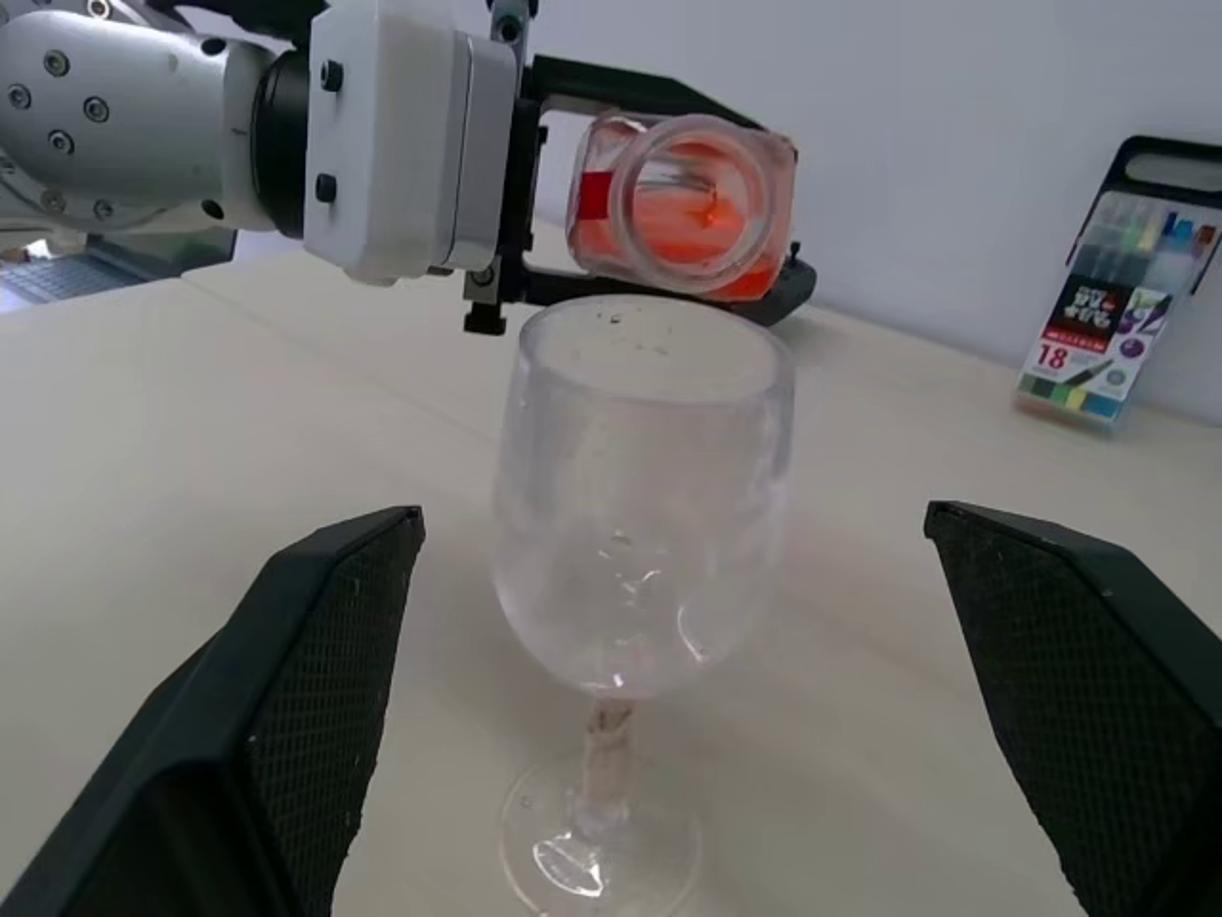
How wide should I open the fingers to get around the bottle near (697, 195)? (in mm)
55 millimeters
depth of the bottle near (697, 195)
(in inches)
7.1 inches
